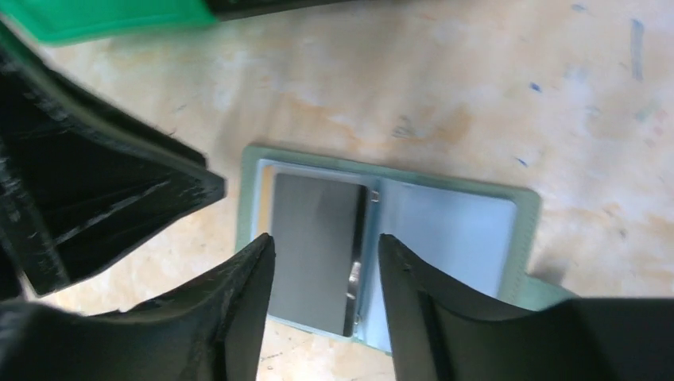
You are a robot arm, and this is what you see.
Which is farther out, the point at [388, 22] or the point at [321, 339]?
=> the point at [321, 339]
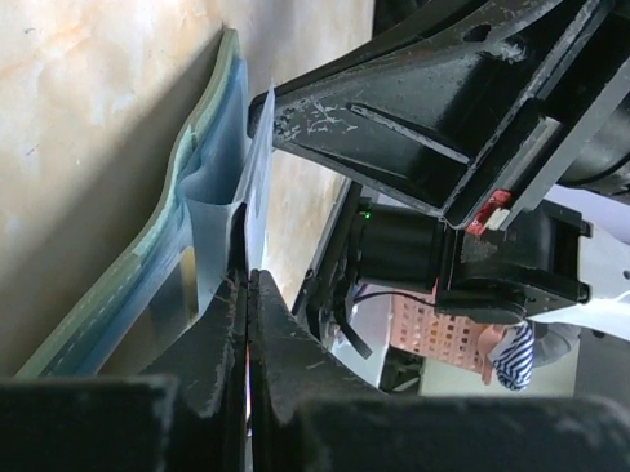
Which is farther out, the point at [83, 120] or the point at [501, 151]?
=> the point at [501, 151]
